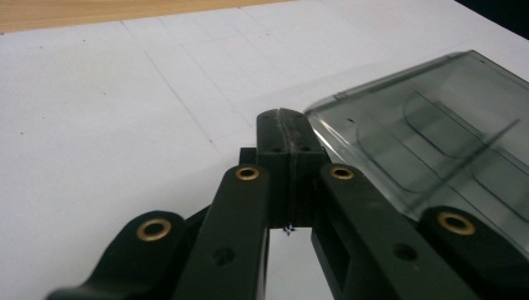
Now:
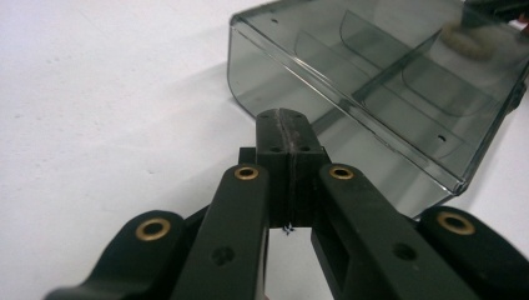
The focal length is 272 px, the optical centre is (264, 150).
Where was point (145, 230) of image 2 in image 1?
on the gripper
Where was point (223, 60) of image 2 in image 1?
hidden
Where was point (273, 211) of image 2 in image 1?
on the gripper
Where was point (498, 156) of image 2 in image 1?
out of view
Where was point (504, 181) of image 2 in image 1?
out of view
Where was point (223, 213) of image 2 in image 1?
on the gripper
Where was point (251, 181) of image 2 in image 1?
on the gripper
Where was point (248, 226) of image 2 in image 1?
on the gripper
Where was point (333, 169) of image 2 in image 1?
on the gripper
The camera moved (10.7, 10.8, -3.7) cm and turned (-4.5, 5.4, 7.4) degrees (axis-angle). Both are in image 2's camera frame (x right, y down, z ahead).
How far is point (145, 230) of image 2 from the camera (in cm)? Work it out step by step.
In image 1: it moves with the camera, so can't triangulate
Depth by eye ≈ 6.2 cm
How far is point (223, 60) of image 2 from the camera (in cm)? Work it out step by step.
In image 1: hidden, so can't triangulate
Depth by eye ≈ 18.8 cm
